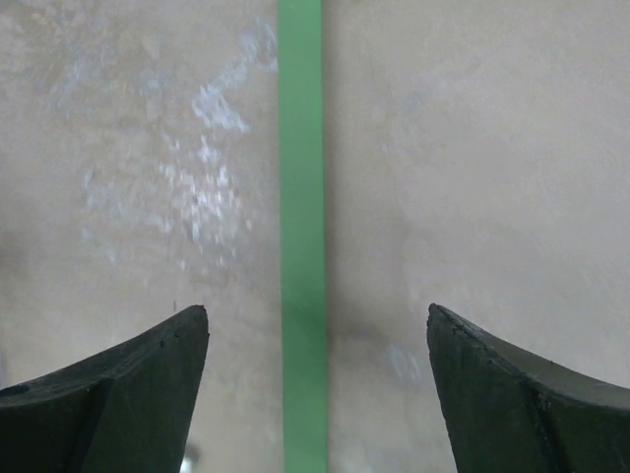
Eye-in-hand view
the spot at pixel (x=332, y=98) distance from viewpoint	22 centimeters
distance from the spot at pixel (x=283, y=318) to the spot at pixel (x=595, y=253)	16 centimeters
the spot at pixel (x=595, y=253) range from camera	21 centimeters
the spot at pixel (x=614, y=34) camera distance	21 centimeters
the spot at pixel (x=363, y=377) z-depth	22 centimeters
